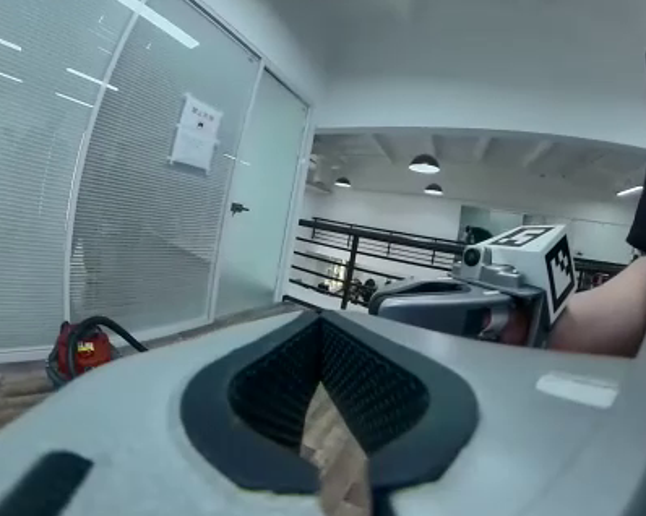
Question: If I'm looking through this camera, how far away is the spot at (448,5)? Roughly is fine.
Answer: 158 cm

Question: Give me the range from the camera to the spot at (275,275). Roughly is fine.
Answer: 262 cm

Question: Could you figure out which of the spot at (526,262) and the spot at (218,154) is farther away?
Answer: The spot at (218,154)

